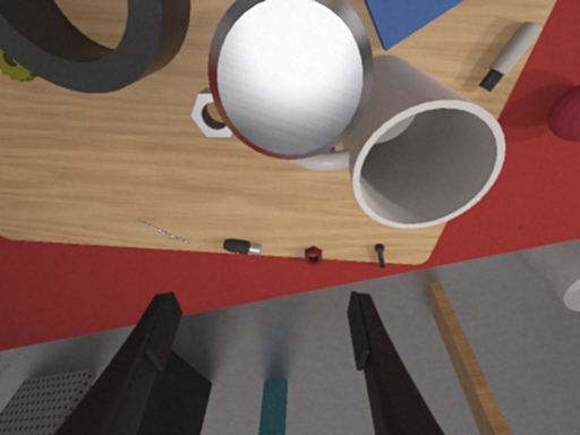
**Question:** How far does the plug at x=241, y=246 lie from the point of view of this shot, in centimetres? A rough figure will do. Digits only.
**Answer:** 30

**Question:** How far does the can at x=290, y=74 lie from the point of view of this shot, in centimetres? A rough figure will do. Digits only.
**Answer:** 9

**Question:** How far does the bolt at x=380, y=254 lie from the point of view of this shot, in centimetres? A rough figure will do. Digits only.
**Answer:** 31

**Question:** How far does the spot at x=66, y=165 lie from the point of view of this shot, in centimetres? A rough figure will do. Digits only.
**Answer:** 26

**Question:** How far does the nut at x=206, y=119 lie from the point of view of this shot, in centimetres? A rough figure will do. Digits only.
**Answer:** 22

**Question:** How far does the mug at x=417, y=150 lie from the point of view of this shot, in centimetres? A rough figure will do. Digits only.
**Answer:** 20

